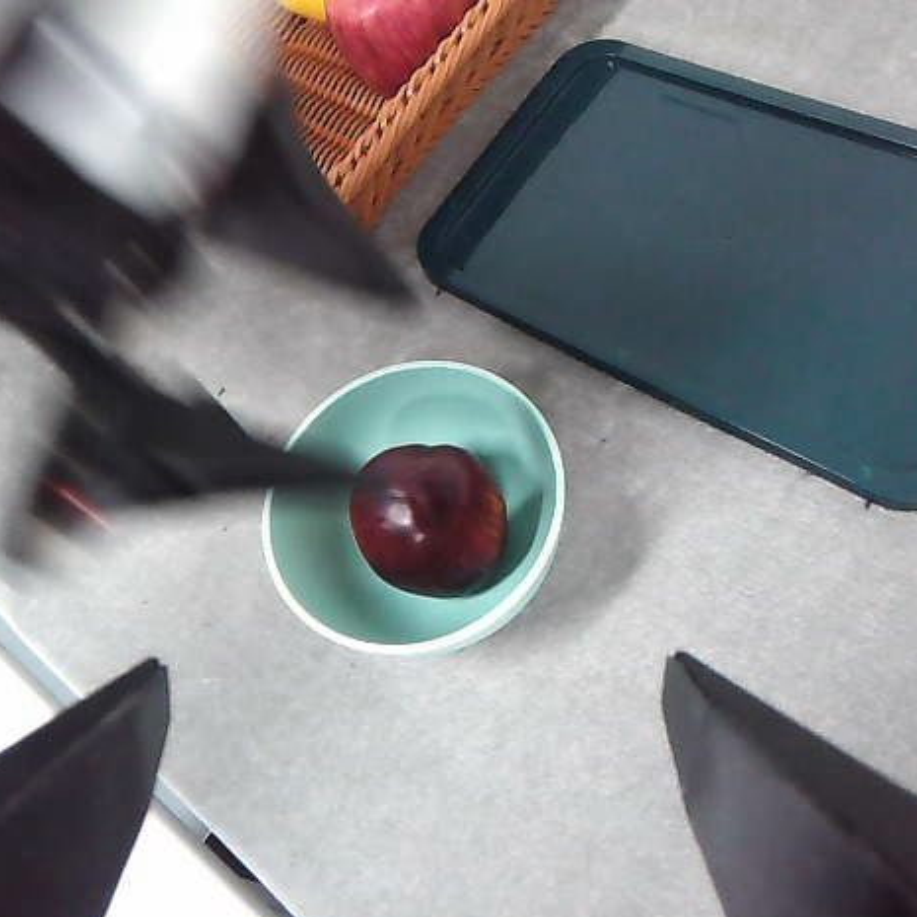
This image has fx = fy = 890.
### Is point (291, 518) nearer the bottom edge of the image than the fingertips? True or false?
False.

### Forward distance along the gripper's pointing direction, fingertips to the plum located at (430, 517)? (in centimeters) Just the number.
19.1

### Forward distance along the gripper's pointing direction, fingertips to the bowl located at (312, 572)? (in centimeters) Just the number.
21.6

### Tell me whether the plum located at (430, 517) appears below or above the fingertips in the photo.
Above.

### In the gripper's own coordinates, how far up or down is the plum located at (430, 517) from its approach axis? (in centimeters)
6.1 down

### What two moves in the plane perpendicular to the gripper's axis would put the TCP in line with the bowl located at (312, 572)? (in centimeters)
4.2 left and 9.7 down

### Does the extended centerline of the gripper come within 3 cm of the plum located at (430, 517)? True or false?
False.

